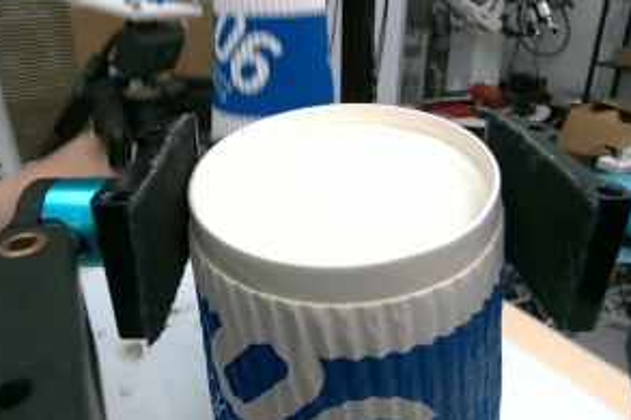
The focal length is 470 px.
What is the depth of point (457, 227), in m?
0.08
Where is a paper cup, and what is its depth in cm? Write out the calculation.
Location: (345, 220)
Opposite edges: (194, 267), (500, 267)
Span in pixels = 500 - 194 = 306 px
Real span ≈ 5.5 cm
Depth = focal length · real span / span in pixels = 470 · 5.5 / 306 = 8.4 cm
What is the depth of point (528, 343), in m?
0.50
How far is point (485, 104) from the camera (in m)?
2.93
